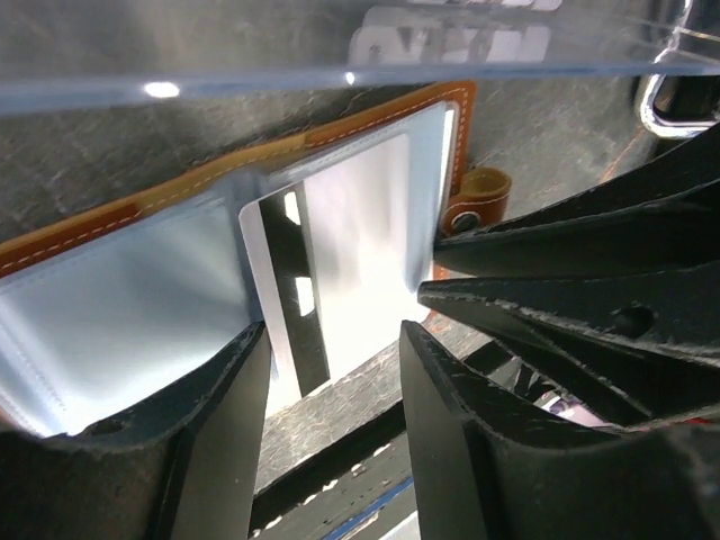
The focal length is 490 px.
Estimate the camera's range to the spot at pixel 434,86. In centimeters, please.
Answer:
Approximately 14.4 cm.
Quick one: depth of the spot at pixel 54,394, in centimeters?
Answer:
Approximately 12.1 cm.
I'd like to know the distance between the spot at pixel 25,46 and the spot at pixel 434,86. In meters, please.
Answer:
Approximately 0.102 m.
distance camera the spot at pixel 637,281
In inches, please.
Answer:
Approximately 4.6 in.
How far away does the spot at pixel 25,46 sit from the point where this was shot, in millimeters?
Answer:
Approximately 84 mm.
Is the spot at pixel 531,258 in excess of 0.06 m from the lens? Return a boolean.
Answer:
True
